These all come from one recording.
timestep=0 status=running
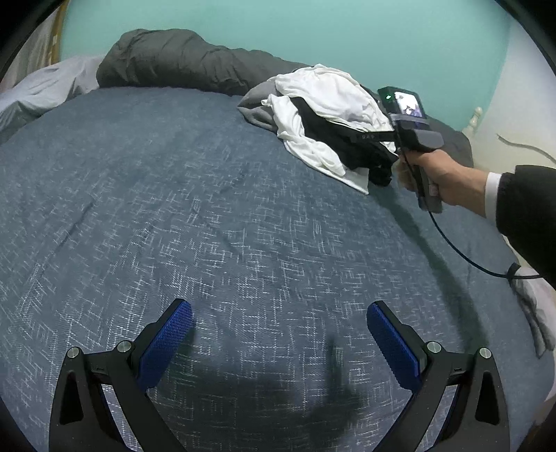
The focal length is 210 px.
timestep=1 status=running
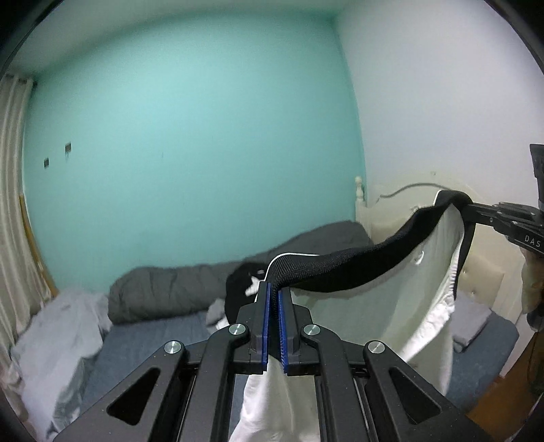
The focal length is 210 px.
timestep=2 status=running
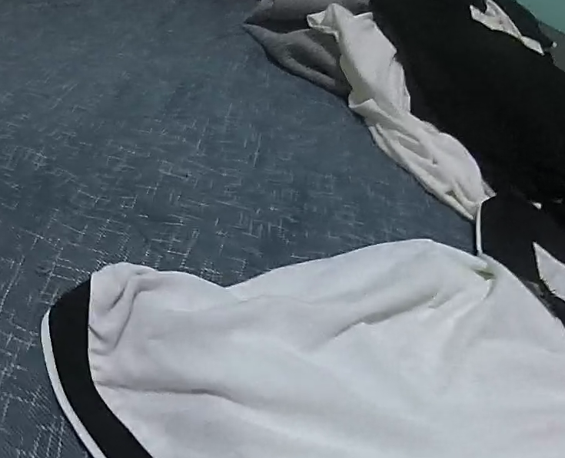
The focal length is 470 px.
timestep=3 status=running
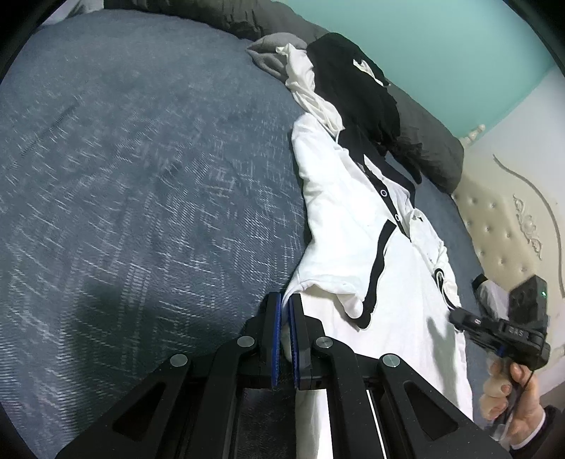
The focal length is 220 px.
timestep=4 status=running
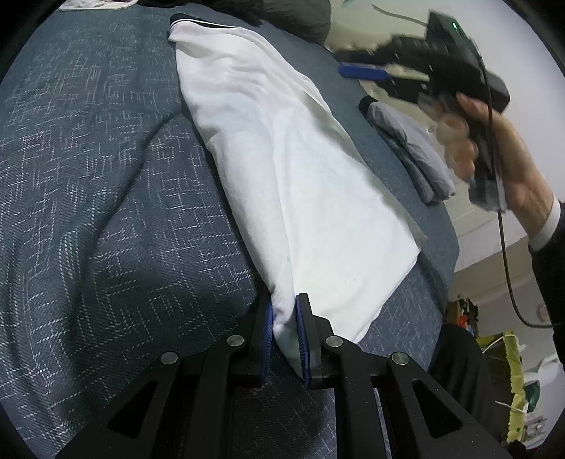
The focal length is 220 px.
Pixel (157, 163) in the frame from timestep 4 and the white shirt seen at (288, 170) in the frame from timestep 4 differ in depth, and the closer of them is pixel (157, 163) in the frame from timestep 4.
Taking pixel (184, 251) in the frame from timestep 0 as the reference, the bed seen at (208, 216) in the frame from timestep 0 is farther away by 3.8 cm.
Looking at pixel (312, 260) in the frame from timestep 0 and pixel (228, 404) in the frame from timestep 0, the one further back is pixel (312, 260) in the frame from timestep 0.
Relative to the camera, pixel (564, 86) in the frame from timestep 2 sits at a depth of 57.8 cm.
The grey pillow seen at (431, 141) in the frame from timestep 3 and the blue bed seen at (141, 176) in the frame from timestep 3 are 108.3 cm apart.
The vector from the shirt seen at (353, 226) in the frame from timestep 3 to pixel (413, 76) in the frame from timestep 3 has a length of 118.5 cm.
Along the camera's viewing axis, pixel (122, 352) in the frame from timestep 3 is 6.3 cm out.
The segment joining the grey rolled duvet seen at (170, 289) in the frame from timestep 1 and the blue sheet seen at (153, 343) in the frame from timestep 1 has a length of 33.6 cm.
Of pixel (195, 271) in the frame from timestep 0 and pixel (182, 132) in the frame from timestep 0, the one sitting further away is pixel (182, 132) in the frame from timestep 0.
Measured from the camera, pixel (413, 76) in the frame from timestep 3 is 73.6 cm away.
